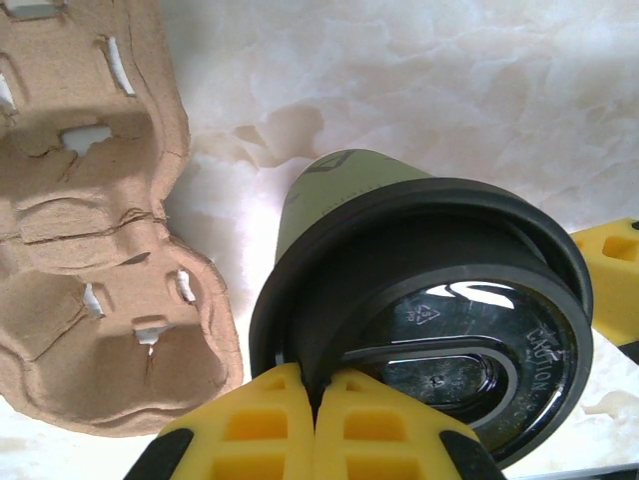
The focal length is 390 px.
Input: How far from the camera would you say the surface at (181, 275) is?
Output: 202 mm
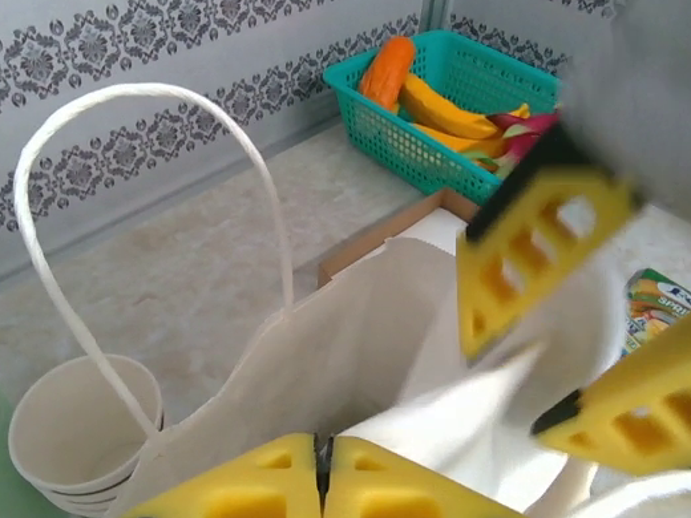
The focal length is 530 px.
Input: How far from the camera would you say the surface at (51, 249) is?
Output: 613 mm
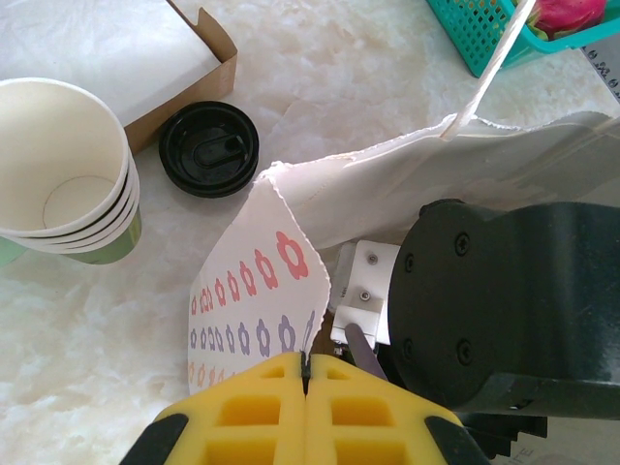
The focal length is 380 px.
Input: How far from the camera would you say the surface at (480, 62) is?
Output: 479 mm
